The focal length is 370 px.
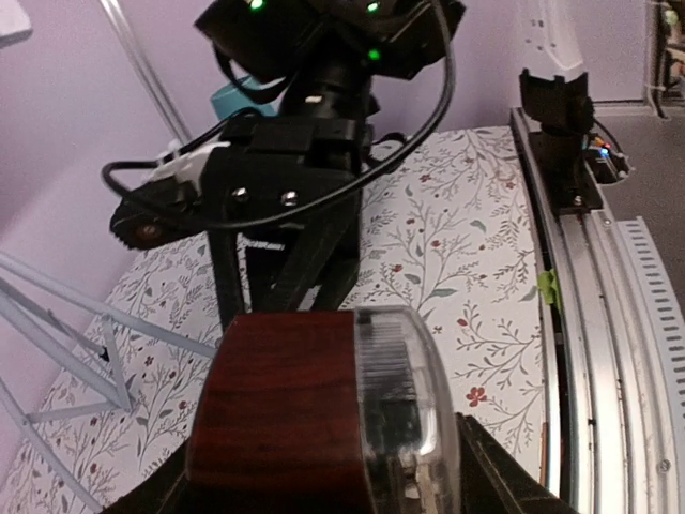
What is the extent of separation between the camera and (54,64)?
0.49 m

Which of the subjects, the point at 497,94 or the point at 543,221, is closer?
the point at 543,221

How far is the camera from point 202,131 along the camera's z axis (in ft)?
2.68

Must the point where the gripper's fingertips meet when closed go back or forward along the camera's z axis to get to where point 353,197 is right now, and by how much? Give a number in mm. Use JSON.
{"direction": "forward", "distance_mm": 48}

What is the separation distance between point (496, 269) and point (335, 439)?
0.35m

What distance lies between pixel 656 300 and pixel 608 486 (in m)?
0.19

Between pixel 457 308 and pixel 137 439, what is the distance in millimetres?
399

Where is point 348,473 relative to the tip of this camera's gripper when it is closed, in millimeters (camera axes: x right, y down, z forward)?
(1, -13, -37)

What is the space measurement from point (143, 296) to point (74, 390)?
204 mm

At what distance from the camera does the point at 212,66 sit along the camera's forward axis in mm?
684

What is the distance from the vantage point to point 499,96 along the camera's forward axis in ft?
1.94

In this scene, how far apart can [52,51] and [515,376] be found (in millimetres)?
891

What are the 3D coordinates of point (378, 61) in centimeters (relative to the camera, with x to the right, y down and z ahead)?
(2.5, -12.3, 21.3)

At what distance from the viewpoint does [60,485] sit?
1.061 feet

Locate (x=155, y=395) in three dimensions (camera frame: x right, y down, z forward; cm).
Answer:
(-23.1, 18.0, 39.7)

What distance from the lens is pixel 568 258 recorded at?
345mm

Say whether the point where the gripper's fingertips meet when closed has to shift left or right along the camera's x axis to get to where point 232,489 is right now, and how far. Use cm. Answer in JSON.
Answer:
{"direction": "left", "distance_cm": 1.9}

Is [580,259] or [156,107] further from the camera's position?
[156,107]

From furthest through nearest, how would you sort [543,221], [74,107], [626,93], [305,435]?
[74,107]
[626,93]
[543,221]
[305,435]

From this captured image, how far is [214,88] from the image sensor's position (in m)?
0.72

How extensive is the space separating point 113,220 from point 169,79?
2.365ft

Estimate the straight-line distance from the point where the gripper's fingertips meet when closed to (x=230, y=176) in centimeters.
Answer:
10.6

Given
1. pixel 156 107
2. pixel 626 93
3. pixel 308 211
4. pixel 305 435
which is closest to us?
pixel 305 435

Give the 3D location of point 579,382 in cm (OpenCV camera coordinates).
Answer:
(20.5, 11.1, 25.2)

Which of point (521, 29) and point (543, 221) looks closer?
point (521, 29)

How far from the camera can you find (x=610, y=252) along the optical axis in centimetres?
32.4

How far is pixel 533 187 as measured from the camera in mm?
447
